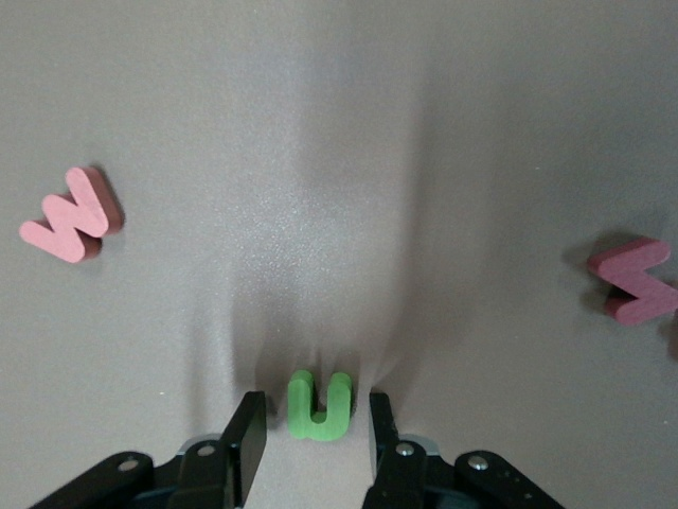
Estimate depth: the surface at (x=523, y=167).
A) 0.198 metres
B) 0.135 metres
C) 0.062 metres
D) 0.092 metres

B) 0.135 metres

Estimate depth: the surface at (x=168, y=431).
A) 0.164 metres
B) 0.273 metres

A) 0.164 metres

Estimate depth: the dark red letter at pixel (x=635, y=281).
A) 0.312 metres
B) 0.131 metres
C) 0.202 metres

B) 0.131 metres

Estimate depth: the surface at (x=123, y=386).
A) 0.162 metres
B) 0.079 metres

A) 0.162 metres

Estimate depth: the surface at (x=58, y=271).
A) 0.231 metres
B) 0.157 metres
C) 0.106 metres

B) 0.157 metres

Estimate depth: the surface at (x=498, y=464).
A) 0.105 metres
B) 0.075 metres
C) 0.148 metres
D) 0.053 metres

A) 0.105 metres

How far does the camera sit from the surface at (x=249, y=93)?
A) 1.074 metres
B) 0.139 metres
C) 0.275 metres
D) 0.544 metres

B) 0.139 metres

